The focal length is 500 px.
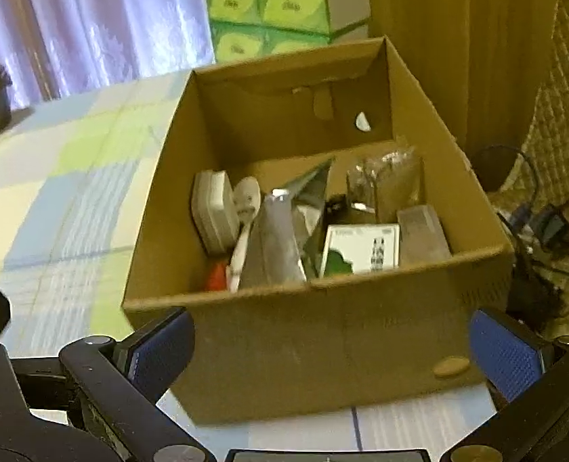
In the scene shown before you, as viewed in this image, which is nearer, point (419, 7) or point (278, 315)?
point (278, 315)

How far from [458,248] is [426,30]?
62.9 cm

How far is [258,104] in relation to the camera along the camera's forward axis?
533 mm

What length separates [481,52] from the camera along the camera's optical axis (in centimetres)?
87.1

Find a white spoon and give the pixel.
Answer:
[246, 210]

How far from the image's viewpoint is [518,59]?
34.95 inches

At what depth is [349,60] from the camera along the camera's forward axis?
1.645 ft

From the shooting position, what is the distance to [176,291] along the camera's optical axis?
13.54 inches

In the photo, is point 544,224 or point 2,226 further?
point 544,224

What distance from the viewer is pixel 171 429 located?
0.218 ft

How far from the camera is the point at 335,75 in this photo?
51.2cm

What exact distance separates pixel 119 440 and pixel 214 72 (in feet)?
1.590

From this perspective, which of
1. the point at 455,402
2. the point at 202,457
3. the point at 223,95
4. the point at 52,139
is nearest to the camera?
the point at 202,457

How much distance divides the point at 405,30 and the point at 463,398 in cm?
70.0

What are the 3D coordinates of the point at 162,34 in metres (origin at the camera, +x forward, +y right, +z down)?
(1.586, -0.420, -0.652)

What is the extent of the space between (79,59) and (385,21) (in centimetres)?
117.2

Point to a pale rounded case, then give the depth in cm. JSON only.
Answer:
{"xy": [213, 210], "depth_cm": 41.0}

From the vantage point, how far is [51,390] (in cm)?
8.3

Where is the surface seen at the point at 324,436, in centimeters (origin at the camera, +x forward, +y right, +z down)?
(31.9, 2.4, 13.7)
